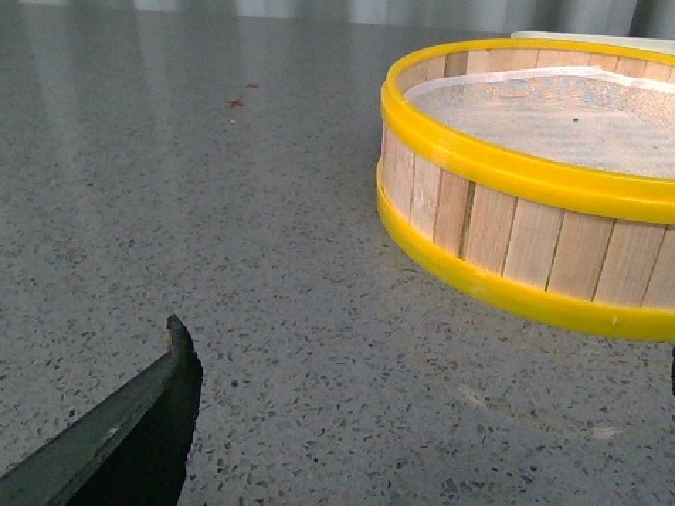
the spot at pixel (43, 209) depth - 0.304 metres.
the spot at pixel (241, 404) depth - 0.190 metres.
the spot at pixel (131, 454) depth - 0.078 metres.
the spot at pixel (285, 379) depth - 0.200 metres.
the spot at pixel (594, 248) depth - 0.201 metres.
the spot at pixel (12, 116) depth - 0.420 metres.
